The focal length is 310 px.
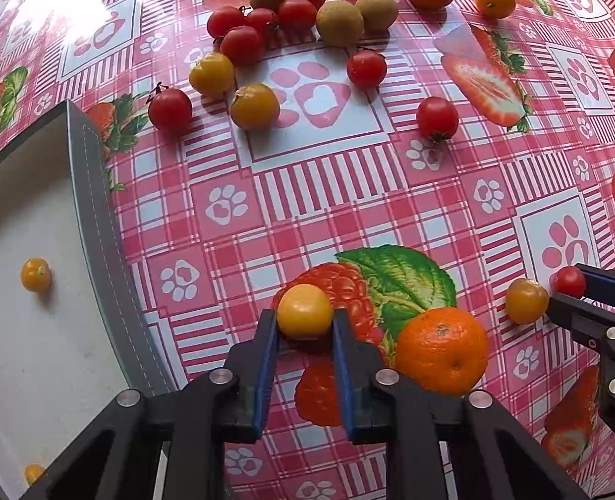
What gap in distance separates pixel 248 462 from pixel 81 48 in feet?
0.98

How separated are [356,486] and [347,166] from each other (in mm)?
164

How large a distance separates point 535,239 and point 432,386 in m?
0.10

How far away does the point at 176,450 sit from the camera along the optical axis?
2.00 inches

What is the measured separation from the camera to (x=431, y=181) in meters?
0.14

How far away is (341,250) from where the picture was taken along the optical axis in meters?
0.14

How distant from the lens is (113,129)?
141 mm

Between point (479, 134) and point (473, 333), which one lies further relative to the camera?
point (479, 134)

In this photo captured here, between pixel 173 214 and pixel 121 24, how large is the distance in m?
0.17

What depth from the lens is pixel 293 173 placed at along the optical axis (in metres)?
0.14

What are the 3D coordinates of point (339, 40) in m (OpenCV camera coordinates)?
(0.017, -0.113, 0.137)

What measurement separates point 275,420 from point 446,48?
9.19 inches

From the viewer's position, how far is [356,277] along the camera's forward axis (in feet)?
0.44

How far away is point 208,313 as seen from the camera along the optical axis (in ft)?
0.43

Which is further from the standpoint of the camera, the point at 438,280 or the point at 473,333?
the point at 438,280

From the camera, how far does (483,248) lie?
136mm

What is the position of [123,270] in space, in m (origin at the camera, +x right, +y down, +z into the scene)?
(-0.087, 0.010, 0.125)

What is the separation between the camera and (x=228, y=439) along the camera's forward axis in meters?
0.07

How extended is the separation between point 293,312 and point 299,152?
74 millimetres

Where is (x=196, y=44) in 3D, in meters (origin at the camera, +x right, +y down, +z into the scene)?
(-0.068, -0.124, 0.147)

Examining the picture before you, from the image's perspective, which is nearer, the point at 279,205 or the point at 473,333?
the point at 473,333
